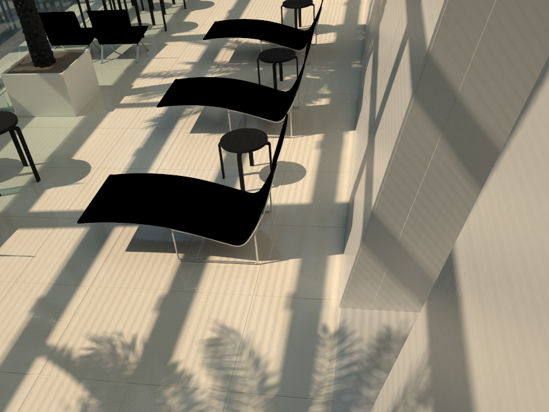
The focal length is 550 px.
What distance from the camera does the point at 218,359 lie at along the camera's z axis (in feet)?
14.6

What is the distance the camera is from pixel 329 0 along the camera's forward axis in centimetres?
1279

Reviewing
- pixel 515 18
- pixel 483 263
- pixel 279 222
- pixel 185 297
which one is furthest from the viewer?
pixel 279 222

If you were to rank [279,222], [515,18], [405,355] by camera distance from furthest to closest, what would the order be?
1. [279,222]
2. [515,18]
3. [405,355]

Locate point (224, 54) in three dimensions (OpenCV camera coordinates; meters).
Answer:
(-0.91, -2.65, 10.55)

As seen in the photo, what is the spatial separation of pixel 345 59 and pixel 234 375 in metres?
6.89

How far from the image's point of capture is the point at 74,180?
7125mm

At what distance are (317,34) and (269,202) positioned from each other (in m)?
5.62

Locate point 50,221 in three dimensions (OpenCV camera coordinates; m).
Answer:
(-2.57, 0.18, 6.37)

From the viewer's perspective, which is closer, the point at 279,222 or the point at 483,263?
the point at 483,263

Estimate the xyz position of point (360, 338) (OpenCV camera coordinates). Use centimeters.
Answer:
(73, 111, 456)

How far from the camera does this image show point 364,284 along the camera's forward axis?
185 inches

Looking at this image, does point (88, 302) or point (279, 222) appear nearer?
point (88, 302)

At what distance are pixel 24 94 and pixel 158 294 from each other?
5008 millimetres

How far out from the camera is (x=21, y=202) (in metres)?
6.76

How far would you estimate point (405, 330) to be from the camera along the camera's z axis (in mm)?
4620

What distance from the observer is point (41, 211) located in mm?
6577

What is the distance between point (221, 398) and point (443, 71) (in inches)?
109

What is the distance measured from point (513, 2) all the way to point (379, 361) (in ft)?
8.48

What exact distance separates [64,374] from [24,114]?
5645mm

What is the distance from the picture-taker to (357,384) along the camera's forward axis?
4158mm

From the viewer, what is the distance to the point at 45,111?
877 centimetres

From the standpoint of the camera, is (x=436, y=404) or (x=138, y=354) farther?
(x=138, y=354)
